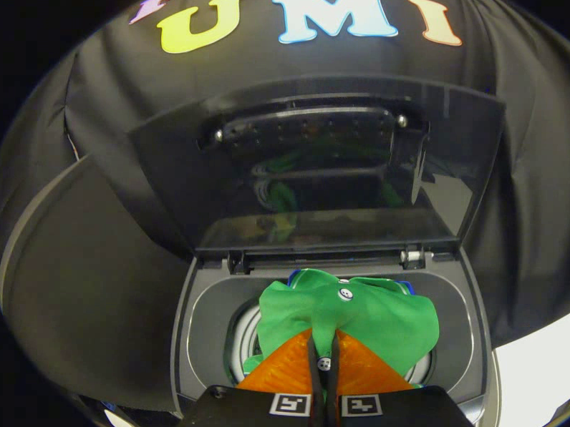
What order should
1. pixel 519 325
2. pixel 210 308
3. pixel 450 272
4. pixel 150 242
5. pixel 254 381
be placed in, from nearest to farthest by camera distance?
pixel 254 381 → pixel 450 272 → pixel 210 308 → pixel 150 242 → pixel 519 325

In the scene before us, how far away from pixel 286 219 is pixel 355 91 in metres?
0.16

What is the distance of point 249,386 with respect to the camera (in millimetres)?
72

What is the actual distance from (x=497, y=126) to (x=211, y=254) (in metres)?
0.37

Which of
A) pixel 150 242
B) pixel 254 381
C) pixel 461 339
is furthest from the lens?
pixel 150 242

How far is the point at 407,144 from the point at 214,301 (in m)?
0.30

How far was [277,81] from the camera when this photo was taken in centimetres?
15.8

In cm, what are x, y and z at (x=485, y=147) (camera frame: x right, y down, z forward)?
(18.2, -8.1, 15.4)

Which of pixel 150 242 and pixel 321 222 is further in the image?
pixel 150 242

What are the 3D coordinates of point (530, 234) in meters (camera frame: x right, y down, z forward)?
(0.737, 0.042, 0.417)

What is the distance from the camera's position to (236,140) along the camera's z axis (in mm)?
194

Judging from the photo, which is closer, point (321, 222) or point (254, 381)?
point (254, 381)

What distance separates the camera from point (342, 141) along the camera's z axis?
0.598 feet

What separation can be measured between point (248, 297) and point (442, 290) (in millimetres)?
254

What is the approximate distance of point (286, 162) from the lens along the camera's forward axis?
8.06 inches

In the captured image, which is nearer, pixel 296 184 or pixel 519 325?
pixel 296 184

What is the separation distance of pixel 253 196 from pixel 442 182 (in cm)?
19.0

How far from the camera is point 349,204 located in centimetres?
22.9

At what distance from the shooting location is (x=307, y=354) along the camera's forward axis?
0.326ft

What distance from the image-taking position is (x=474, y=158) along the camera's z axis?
165mm

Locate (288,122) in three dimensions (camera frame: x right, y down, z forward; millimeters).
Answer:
(0, -85, 178)

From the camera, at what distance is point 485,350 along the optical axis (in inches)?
4.86
